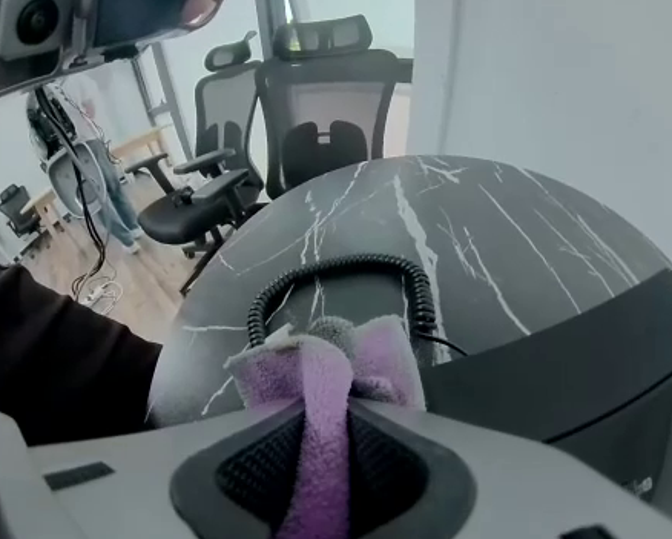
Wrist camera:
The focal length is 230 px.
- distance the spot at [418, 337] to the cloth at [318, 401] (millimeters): 96
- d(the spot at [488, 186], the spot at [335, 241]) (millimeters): 300
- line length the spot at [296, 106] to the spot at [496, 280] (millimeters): 884
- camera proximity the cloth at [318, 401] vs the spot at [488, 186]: cloth at [318, 401]
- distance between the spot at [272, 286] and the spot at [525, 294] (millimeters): 232
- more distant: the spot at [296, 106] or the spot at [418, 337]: spot at [296, 106]
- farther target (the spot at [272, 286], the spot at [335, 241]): spot at [335, 241]
